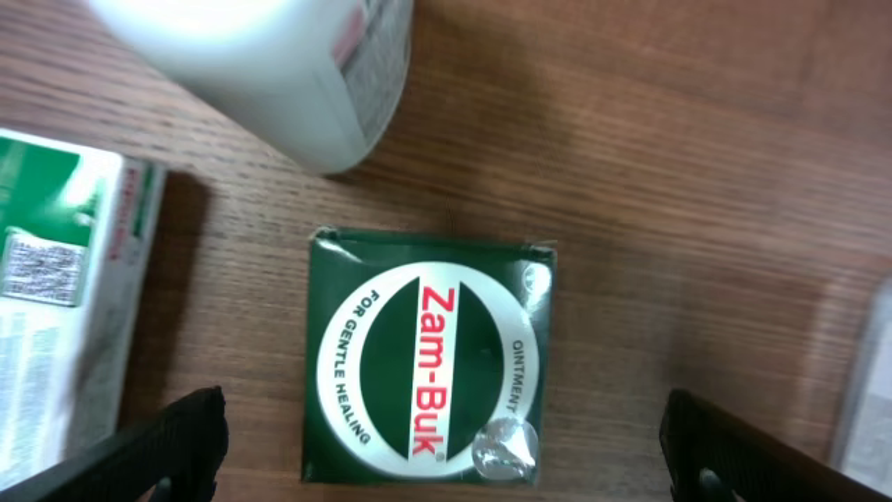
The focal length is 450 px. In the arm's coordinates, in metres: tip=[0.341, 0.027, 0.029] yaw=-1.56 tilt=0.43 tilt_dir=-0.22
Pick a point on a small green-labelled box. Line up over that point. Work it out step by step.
Small green-labelled box: at (428, 308)
Going straight down, the gripper lands at: (437, 388)
Error right in the image ≈ -0.002 m
Error up in the image ≈ 0.019 m
Image right, in the arm's axes = (cos(yaw), sin(yaw)) = (cos(-1.56), sin(-1.56)) = (0.011, -1.000)
Image up, in the arm's axes = (-sin(yaw), cos(yaw)) = (1.000, 0.011)
Move = error right × image right + error up × image up = -0.002 × (0.011, -1.000) + 0.019 × (1.000, 0.011) = (0.019, 0.002) m
Goal = tip + move = (0.341, 0.027) + (0.019, 0.002) = (0.360, 0.029) m
Distance to move = √(0.019² + 0.002²) = 0.019 m
Lined up before moving (within 0.02 m)? 0.019 < 0.02, so yes
